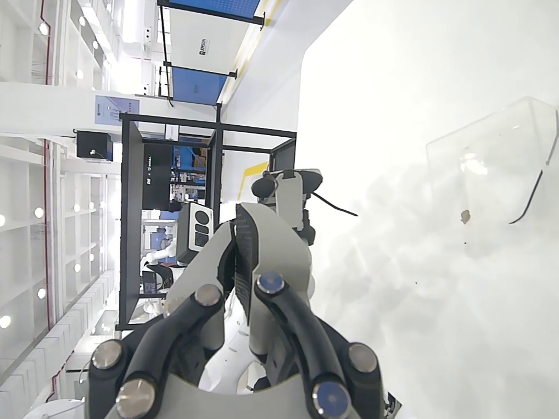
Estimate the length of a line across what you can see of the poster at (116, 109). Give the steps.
Actual span ≈ 43.3 cm
Endpoints: (115, 125), (117, 97)
Span in the image = √((117 − 115)² + (125 − 97)²) = 28 px
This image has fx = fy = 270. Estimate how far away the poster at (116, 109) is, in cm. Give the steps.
Depth = focal length × actual span / span in the image = 270 × 43.3 / 28 = 417.5 cm
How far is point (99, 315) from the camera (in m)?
4.813
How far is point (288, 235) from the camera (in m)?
0.100
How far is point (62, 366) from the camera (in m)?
3.754
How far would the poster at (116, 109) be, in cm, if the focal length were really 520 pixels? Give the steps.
Depth = focal length × actual span / span in the image = 520 × 43.3 / 28 = 804.1 cm
